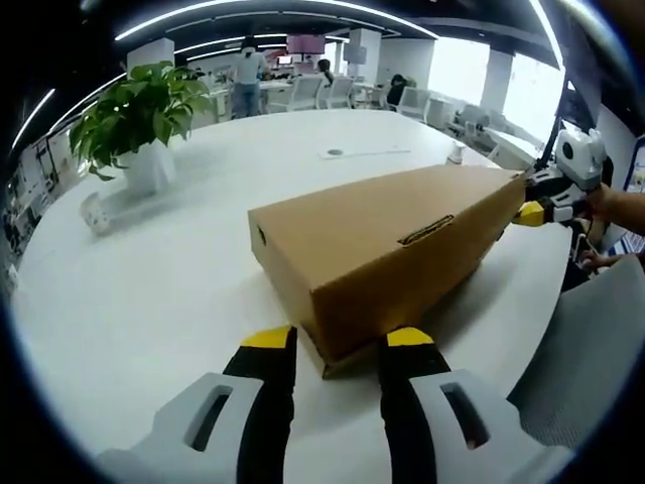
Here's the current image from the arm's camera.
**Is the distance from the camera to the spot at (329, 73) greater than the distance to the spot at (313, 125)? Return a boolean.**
True

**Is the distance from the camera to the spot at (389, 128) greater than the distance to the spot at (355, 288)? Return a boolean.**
True

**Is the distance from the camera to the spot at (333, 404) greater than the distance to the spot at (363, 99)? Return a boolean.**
False

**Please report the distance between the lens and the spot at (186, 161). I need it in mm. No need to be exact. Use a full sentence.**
The spot at (186, 161) appears at a camera distance of 487 mm.

